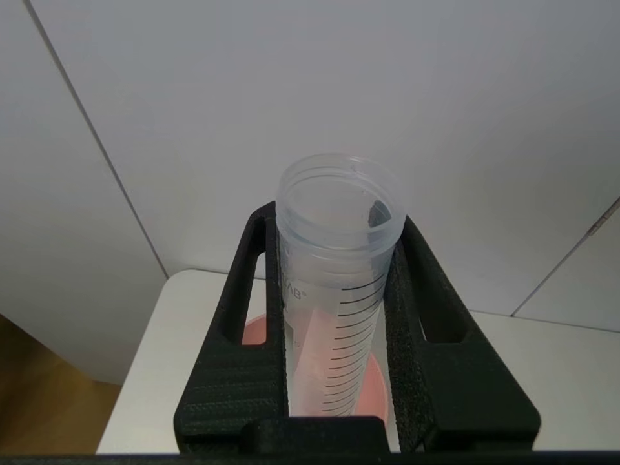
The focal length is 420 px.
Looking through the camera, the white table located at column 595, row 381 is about 42.2 centimetres away.
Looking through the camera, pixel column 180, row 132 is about 31.0 centimetres away.
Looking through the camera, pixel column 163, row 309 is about 46.6 centimetres away.
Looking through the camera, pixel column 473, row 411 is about 6.6 centimetres away.
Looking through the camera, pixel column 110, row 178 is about 36.6 centimetres away.
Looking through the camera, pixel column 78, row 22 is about 24.6 centimetres away.
